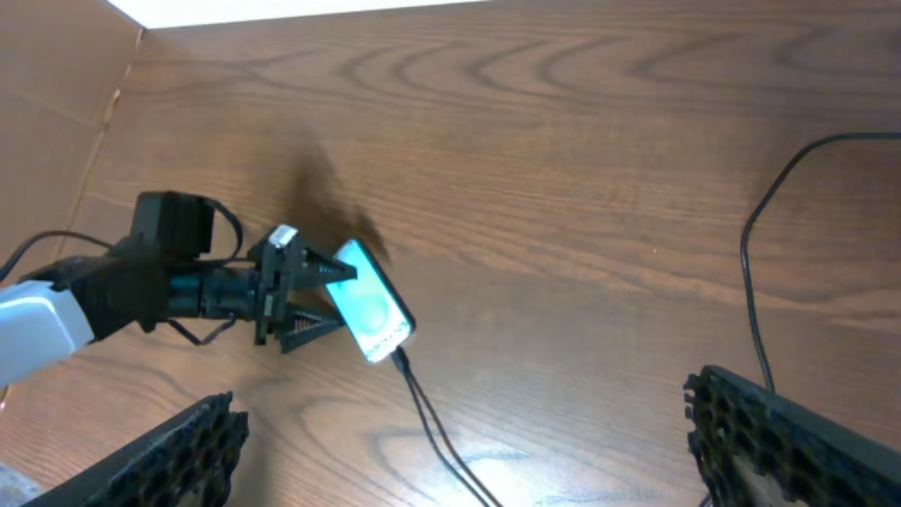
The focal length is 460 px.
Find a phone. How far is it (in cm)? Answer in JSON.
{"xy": [368, 300], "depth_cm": 53.8}
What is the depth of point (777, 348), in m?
0.400
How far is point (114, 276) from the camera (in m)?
0.377
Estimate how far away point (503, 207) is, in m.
0.525
